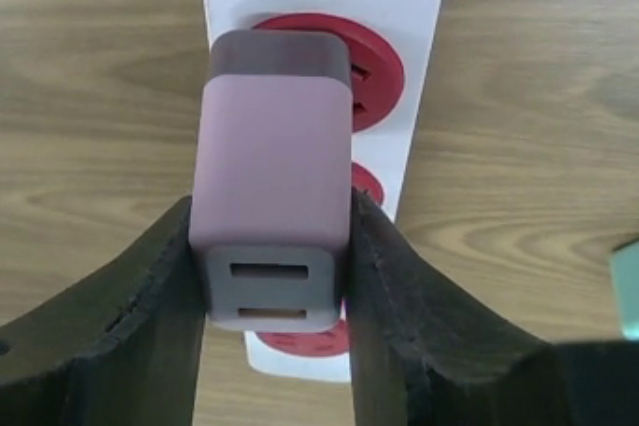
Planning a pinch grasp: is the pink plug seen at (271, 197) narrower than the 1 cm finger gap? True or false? False
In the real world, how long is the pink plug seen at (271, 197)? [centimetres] 5.6
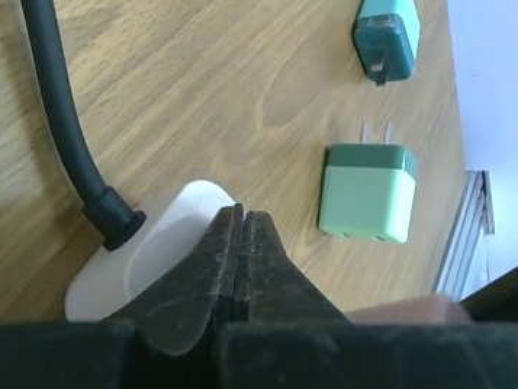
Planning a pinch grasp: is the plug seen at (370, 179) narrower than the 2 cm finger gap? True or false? False
